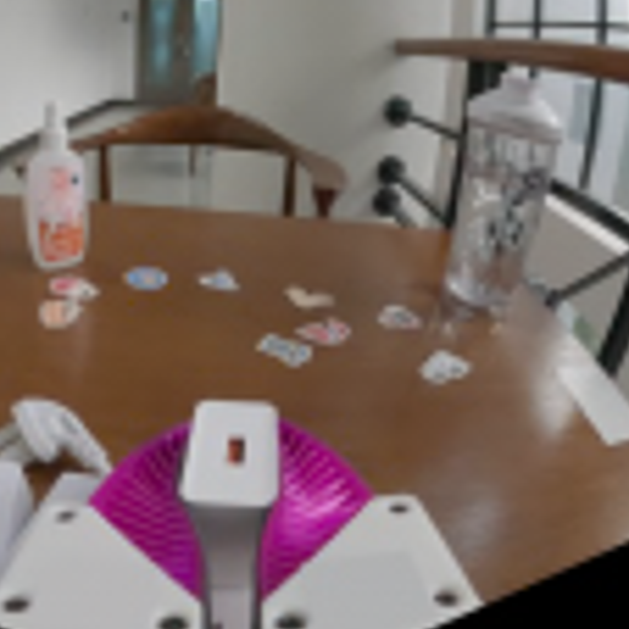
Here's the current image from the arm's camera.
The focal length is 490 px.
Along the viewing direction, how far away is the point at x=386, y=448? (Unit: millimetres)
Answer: 275 mm
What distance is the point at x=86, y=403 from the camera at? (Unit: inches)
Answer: 10.4 in
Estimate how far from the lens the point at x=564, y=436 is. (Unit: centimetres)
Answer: 29.2 cm
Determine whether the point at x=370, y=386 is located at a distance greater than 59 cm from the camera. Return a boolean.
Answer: false
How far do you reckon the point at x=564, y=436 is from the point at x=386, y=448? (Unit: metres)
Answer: 0.132 m
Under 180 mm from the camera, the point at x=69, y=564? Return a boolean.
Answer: true
